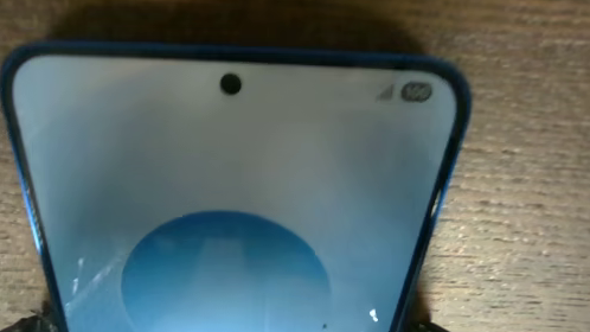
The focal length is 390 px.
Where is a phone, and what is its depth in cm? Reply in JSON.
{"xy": [235, 168], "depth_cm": 6.8}
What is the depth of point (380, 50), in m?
0.07
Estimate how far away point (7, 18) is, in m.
0.07
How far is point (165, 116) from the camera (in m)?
0.06
